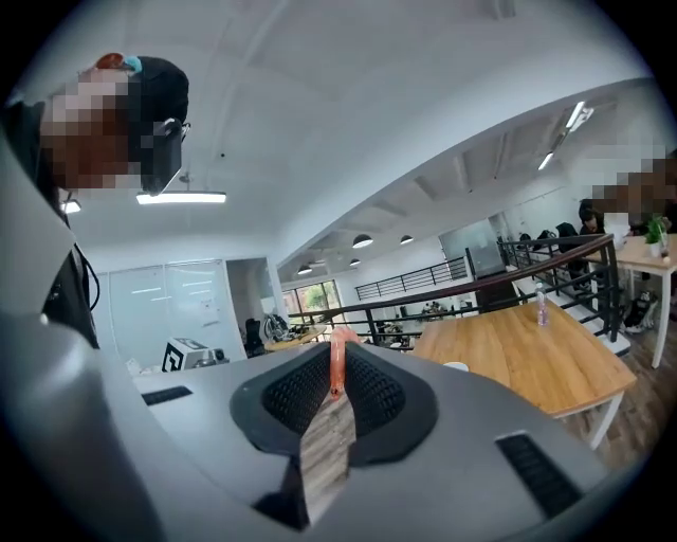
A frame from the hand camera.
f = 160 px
Which lies at the greater depth: the surface at column 464, row 322 or the surface at column 469, row 333?
A) the surface at column 464, row 322
B) the surface at column 469, row 333
Answer:
A)
Which lies at the greater depth: the surface at column 343, row 143 or the surface at column 395, row 184?
A) the surface at column 395, row 184
B) the surface at column 343, row 143
Answer:
B)
Which lies at the greater depth: the surface at column 365, row 139 or the surface at column 208, row 308?
A) the surface at column 208, row 308
B) the surface at column 365, row 139
Answer:
A)
How distant is the surface at column 464, row 322 from the surface at column 395, row 184?
A) 0.63 metres
B) 1.35 metres
C) 2.92 metres
Answer:
B)
